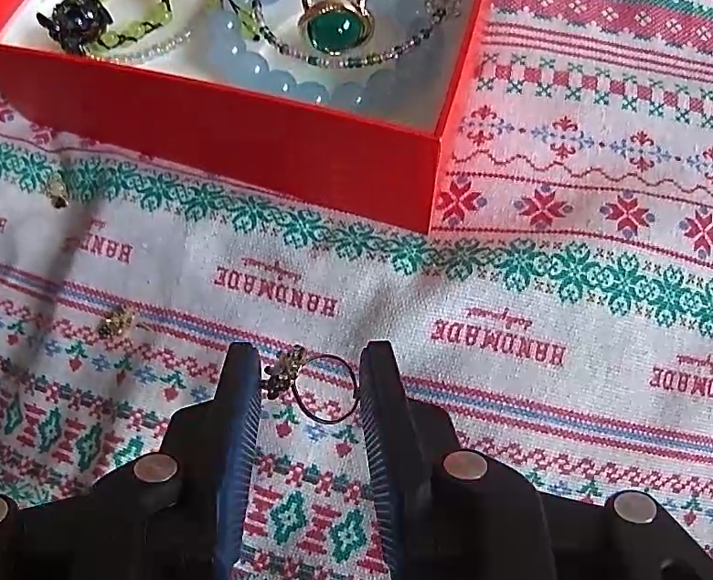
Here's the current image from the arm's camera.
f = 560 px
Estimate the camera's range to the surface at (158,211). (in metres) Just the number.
0.182

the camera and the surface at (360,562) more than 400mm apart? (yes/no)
no

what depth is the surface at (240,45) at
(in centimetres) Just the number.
16.1

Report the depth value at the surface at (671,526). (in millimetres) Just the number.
63

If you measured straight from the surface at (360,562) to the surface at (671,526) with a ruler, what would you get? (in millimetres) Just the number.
105

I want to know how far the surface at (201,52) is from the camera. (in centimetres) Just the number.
16.7

